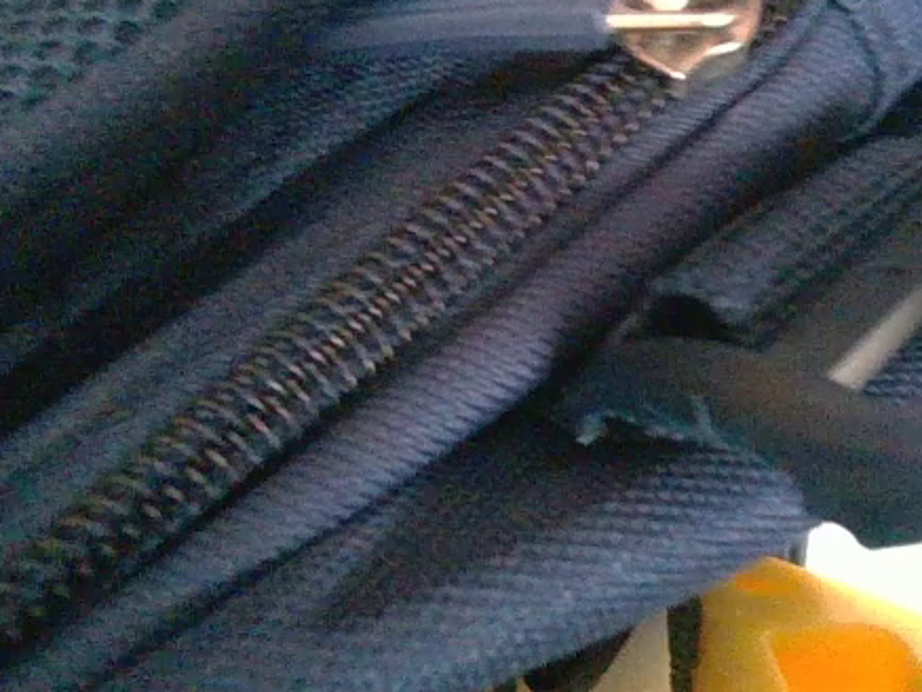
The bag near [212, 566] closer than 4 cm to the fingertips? No.
